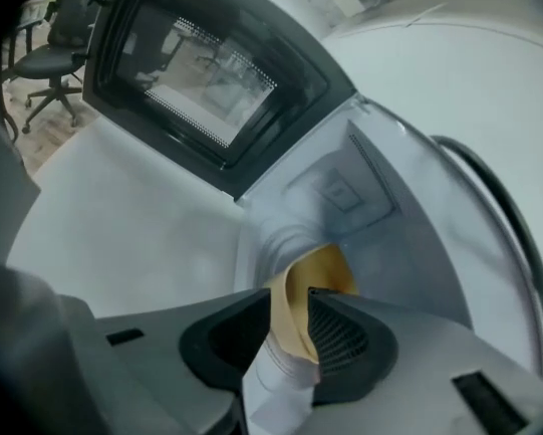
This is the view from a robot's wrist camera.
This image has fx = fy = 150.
Quick one: depth of pixel (199, 264) in cm?
Answer: roughly 20.5 cm
Locate a microwave and estimate the distance from the camera (cm).
Answer: (368, 193), 25.7 cm
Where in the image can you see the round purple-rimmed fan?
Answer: I don't see any round purple-rimmed fan in this image.
Pixel (204, 249) — depth in cm?
Answer: roughly 21.4 cm
